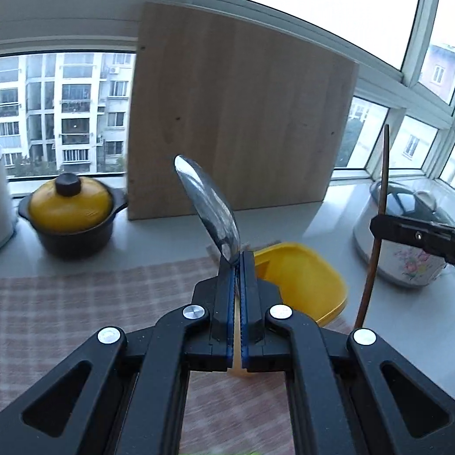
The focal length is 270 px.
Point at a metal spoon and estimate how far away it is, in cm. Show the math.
Pixel: (213, 208)
Edges: (198, 214), (225, 199)
Size in pixels = √((225 - 198)² + (214 - 199)²) = 31 px
Real size ≈ 1.3 cm
Depth = focal length × real size / size in pixels = 270 × 1.3 / 31 = 11.3 cm
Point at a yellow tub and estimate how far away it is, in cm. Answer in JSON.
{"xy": [310, 285], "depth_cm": 33.9}
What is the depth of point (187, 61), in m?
0.435
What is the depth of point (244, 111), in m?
0.533
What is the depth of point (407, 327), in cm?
40.7
